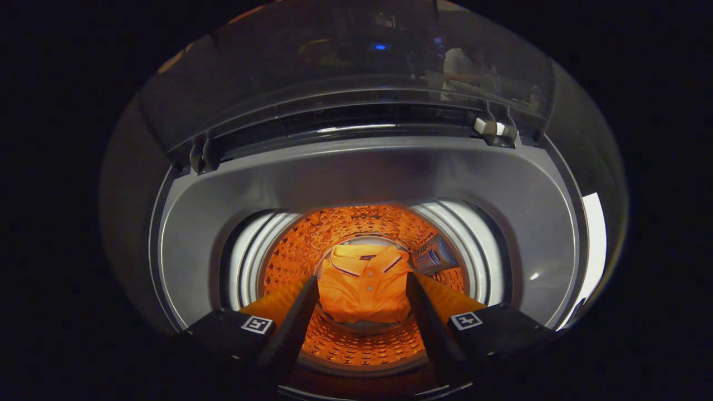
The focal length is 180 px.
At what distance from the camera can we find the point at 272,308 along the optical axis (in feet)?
0.287

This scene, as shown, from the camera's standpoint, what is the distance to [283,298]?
10.5cm

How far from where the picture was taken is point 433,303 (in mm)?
95

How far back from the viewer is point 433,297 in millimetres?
102

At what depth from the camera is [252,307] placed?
0.082 metres

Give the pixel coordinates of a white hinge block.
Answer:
(493,128)

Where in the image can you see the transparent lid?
(345,72)

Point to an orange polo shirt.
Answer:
(365, 292)

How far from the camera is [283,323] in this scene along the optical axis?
0.072 metres

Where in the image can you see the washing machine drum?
(289, 256)

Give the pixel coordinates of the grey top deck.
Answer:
(356,172)
